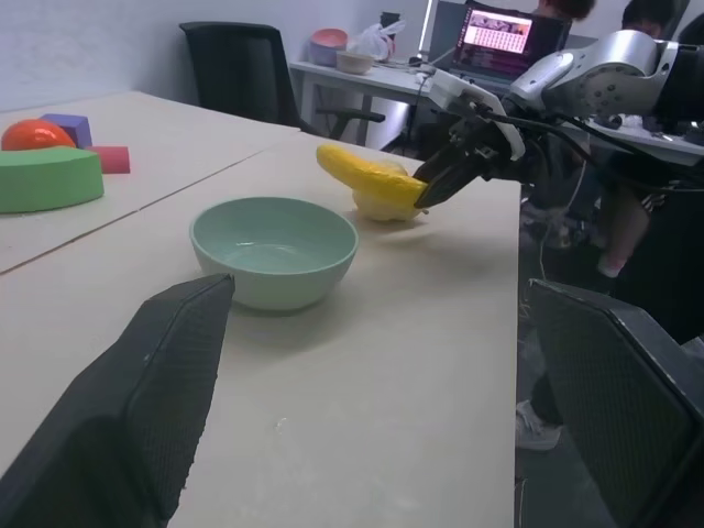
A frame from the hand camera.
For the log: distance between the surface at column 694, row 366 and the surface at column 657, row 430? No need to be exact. Straight line: 1 cm.
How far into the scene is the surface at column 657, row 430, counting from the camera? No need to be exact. Roughly 6 cm.
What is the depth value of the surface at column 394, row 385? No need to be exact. Depth: 29 cm.
